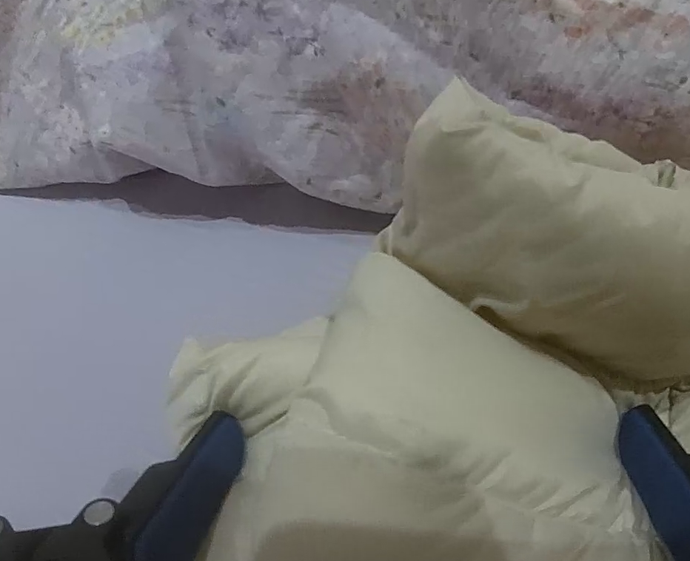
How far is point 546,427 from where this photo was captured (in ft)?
0.32

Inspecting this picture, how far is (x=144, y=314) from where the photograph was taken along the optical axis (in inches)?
6.68

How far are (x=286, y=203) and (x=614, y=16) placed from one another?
5.82 inches

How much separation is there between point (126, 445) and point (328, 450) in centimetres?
8.3

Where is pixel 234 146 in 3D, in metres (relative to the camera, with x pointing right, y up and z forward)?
(-0.044, 0.051, 0.168)

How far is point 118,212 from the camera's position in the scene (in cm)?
21.2

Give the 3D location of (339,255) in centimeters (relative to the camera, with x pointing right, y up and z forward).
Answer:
(-0.2, 1.0, 17.7)

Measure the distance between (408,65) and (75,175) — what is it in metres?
0.19

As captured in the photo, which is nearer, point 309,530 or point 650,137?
point 309,530

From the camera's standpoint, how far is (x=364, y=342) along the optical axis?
0.362ft

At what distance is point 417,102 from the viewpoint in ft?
0.44

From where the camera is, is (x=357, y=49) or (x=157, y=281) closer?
(x=357, y=49)

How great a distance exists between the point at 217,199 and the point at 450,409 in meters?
0.15

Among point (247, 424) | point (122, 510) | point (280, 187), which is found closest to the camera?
point (122, 510)

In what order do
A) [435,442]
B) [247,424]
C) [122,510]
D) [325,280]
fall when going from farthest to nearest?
[325,280]
[247,424]
[435,442]
[122,510]

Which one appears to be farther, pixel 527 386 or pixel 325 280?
pixel 325 280

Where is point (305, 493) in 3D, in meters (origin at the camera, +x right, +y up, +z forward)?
(-0.010, -0.047, 0.094)

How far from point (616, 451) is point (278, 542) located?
8.8 centimetres

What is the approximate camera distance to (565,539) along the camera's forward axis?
0.08 meters

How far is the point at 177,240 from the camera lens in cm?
19.4

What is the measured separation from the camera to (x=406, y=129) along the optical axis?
142 mm

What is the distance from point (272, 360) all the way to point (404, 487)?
0.158ft

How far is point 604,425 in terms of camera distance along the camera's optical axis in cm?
10.2
